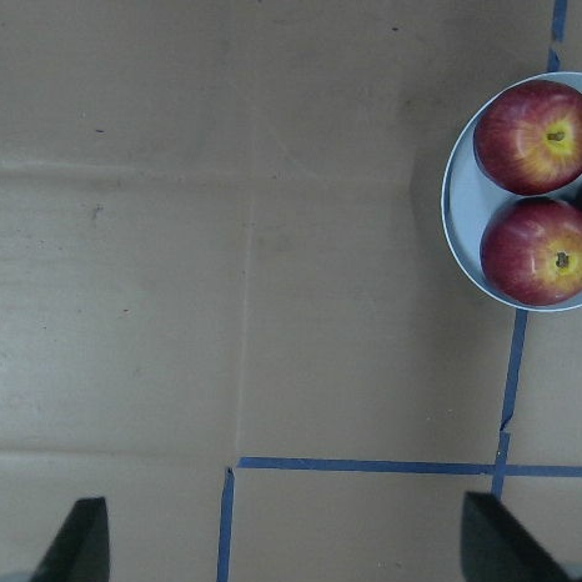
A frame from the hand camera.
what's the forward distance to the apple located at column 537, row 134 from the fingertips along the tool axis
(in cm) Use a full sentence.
Along the gripper's pointing direction, the apple located at column 537, row 134 lies ahead of the fingertips by 24.1 centimetres.
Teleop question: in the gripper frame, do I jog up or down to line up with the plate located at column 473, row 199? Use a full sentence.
For pointing at the plate located at column 473, row 199, the required vertical shift in the end effector's frame is up.
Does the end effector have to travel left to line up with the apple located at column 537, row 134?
no
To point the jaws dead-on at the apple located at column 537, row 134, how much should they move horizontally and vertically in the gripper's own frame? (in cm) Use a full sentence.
To line the gripper up with the apple located at column 537, row 134 in its own frame, it should move 18.8 centimetres right and 14.8 centimetres up.
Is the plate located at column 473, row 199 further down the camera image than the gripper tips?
No.
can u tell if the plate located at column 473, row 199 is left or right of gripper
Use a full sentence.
For alignment with the plate located at column 473, row 199, the direction of travel is right.
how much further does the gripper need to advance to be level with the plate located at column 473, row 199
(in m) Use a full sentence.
The approach depth from the fingertips to the plate located at column 473, row 199 is about 0.308 metres.
